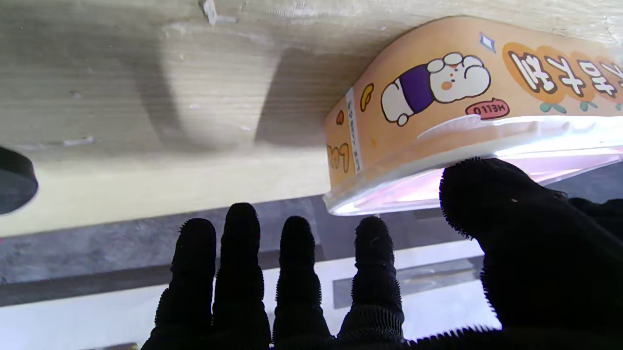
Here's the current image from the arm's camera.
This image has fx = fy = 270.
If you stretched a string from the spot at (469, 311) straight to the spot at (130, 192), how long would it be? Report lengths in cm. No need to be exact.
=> 47 cm.
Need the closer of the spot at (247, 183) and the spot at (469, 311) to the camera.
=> The spot at (247, 183).
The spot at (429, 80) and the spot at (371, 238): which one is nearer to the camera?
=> The spot at (429, 80).
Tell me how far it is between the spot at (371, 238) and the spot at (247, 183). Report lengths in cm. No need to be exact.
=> 17 cm.
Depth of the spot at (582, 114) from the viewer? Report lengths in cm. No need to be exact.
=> 9 cm.
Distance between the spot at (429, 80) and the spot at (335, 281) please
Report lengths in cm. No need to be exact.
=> 33 cm.
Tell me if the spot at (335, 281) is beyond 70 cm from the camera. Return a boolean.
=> False
